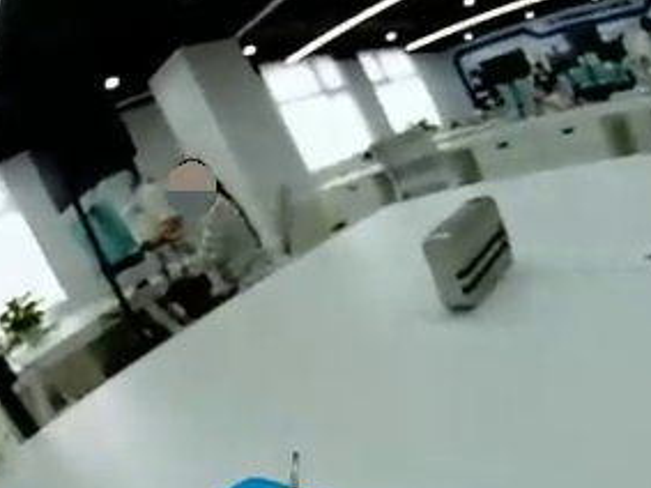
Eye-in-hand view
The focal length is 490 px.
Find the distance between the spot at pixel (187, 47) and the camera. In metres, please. 3.79 m.
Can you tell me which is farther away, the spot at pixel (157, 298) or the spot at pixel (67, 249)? The spot at pixel (67, 249).
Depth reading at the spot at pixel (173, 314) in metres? 2.17 m.
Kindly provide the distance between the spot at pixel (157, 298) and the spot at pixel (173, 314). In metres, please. 0.14 m.
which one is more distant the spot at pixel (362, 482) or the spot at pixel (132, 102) The spot at pixel (132, 102).
